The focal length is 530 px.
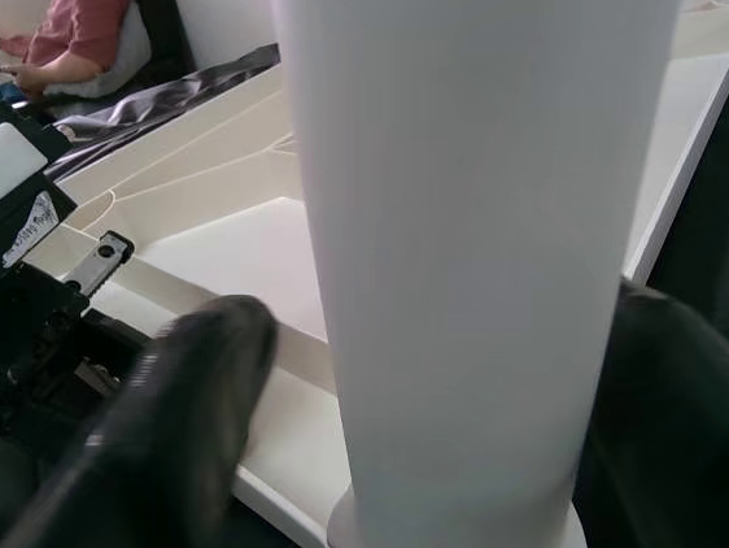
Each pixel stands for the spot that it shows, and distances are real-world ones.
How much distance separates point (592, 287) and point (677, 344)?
0.015m

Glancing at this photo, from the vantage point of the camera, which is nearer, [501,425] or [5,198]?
[501,425]

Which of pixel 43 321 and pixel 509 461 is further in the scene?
pixel 43 321

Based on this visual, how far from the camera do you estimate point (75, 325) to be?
0.605 feet

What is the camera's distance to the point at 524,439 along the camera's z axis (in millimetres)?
69

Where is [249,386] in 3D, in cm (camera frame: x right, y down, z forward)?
(-1.8, 1.7, 8.0)

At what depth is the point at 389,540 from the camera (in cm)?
8.2

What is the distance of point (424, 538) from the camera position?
79 millimetres

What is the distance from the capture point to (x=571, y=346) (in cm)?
6.3

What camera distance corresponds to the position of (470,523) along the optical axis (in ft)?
0.247

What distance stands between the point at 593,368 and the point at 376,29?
0.048 meters

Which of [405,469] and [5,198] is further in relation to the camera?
[5,198]

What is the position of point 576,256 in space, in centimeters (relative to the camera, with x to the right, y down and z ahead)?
(2.4, -0.2, 5.8)

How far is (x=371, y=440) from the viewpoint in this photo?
7.3 cm

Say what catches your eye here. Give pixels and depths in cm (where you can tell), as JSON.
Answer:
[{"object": "leg", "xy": [467, 218], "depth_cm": 5.6}, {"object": "person", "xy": [59, 30]}]

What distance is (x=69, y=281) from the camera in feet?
0.609

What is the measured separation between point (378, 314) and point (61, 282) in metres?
0.157

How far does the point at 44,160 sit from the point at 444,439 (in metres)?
0.129
